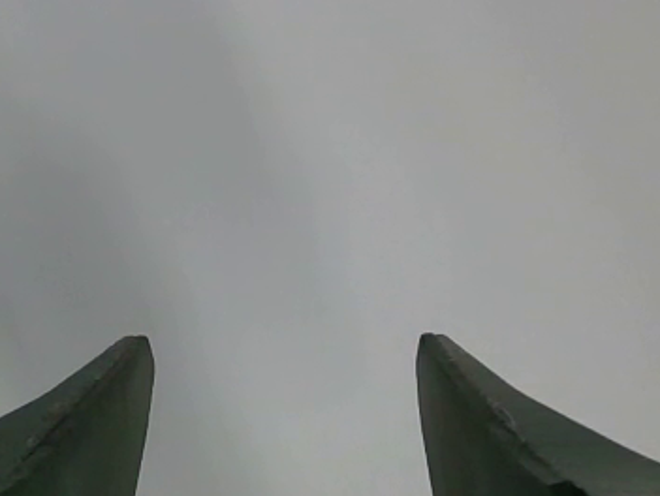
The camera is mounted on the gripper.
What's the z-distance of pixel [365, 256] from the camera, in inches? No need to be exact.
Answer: 11
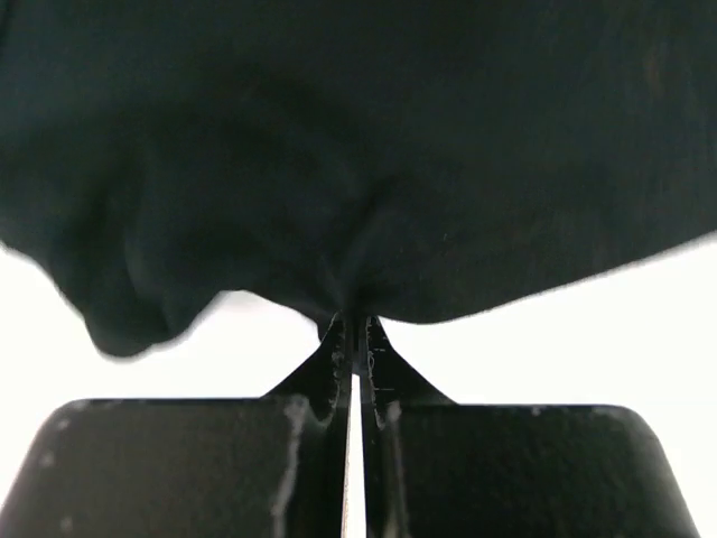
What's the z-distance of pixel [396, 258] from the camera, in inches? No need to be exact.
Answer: 6
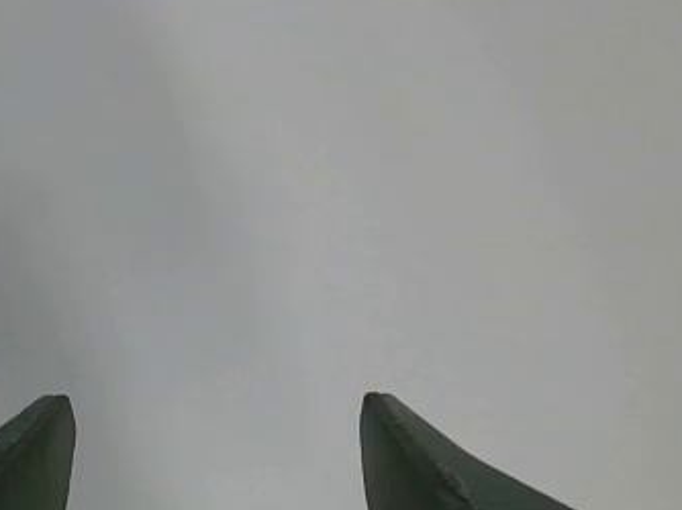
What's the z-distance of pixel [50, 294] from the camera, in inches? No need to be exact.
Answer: 10
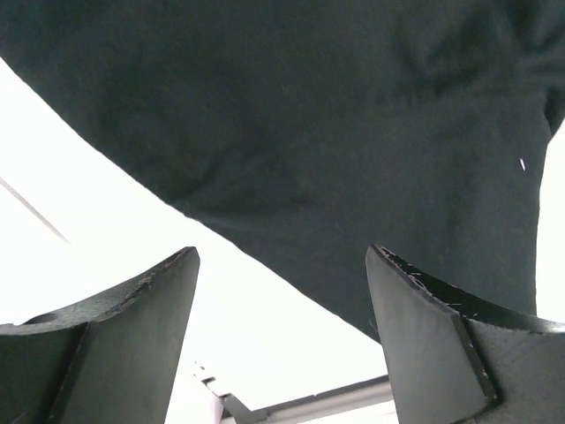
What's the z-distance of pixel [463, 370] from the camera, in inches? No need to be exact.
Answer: 3
